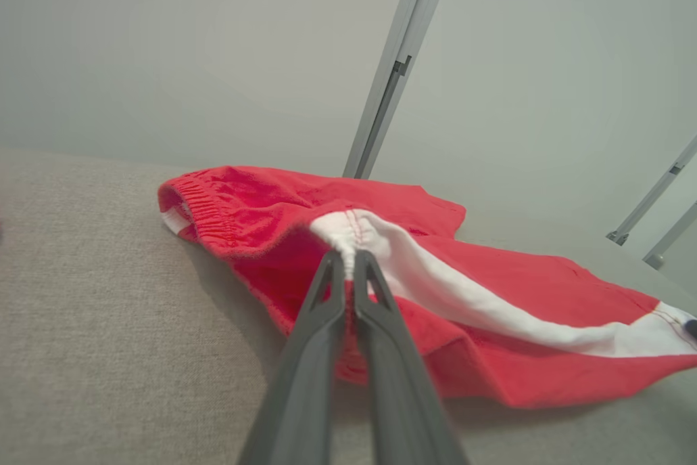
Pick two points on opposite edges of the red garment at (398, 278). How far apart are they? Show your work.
True span ~ 33.2 cm
Edge pixels: (162, 186), (657, 379)
Apparent span = sqrt((657 - 162)**2 + (379 - 186)**2) = 531 px
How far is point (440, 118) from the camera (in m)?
0.692
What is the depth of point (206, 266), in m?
0.206
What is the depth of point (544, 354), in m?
0.172
